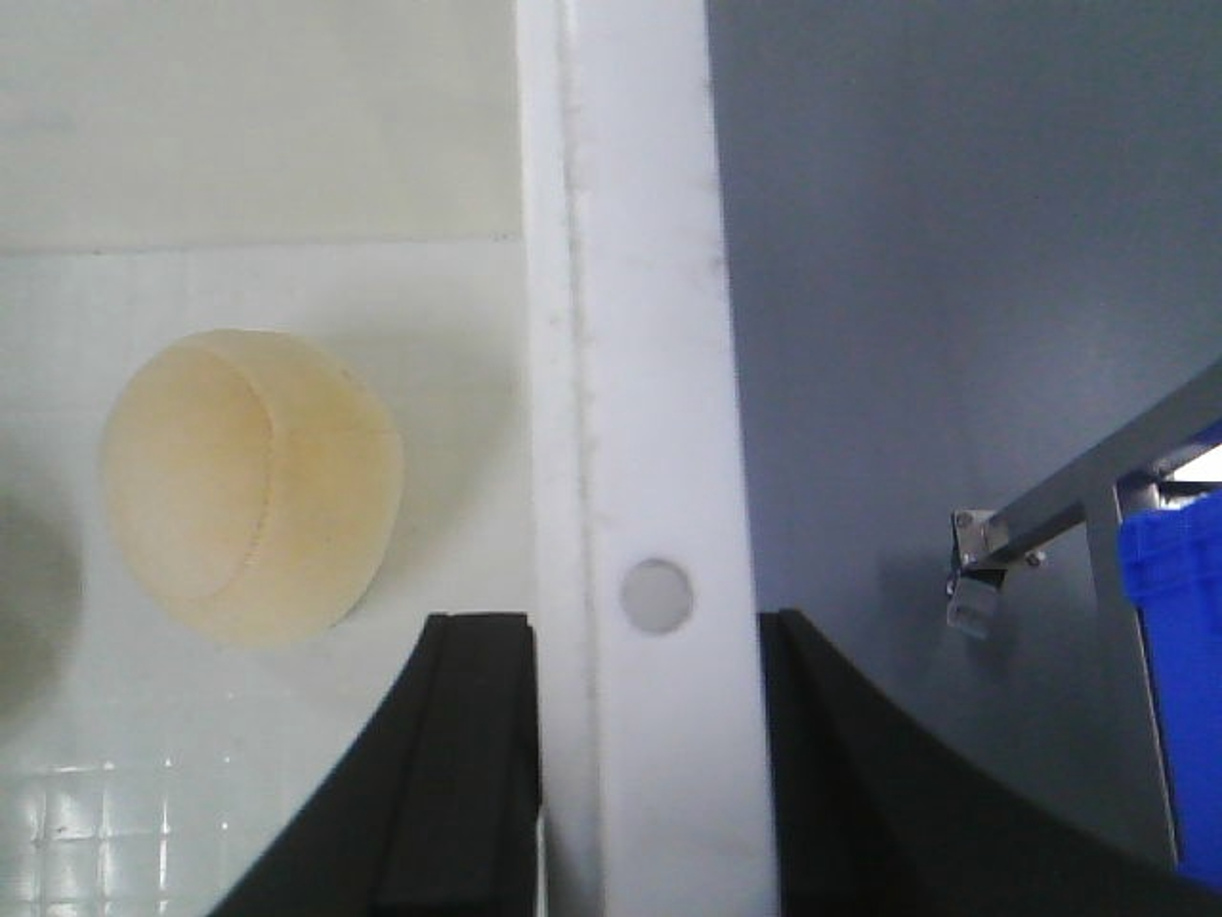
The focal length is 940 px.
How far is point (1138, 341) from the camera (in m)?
1.23
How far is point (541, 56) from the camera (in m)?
0.10
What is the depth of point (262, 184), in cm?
28.8
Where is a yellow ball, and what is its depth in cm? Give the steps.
Location: (251, 484)
Opposite edges: (120, 398), (377, 570)
Apparent size = sqrt((377 - 120)**2 + (570 - 398)**2) = 309 px
Real size ~ 8.8 cm
Depth = focal length * real size / apparent size = 940 * 8.8 / 309 = 26.8 cm
